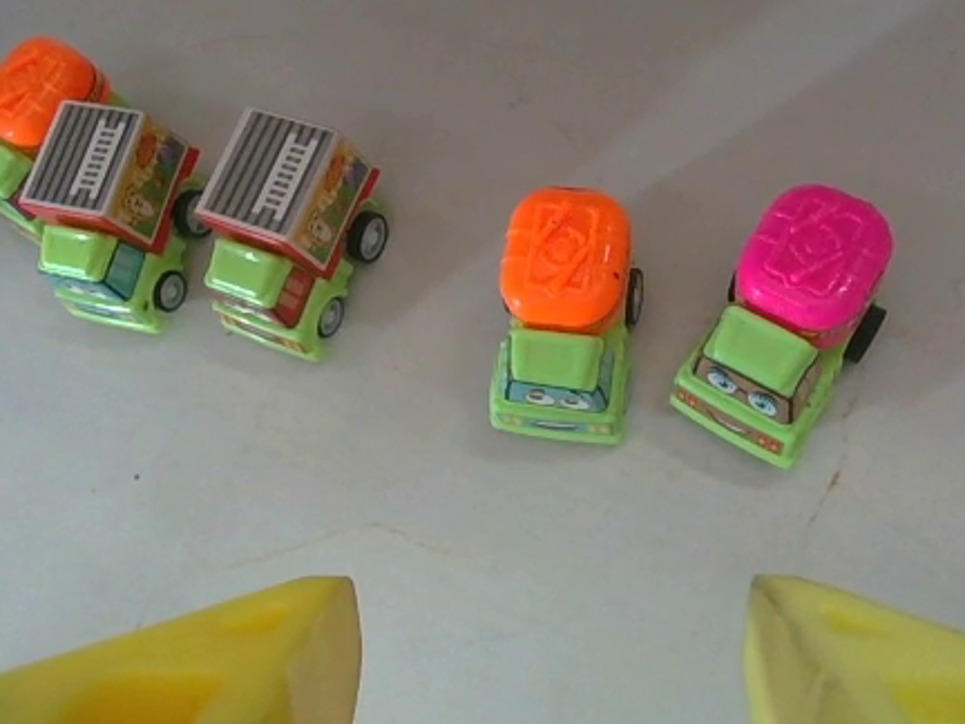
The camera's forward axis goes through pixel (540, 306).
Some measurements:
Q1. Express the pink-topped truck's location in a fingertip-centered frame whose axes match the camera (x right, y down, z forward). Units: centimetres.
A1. [4.7, -3.2, 7.0]

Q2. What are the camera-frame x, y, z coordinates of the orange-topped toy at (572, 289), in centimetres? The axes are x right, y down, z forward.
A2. [0.6, -0.3, 17.3]

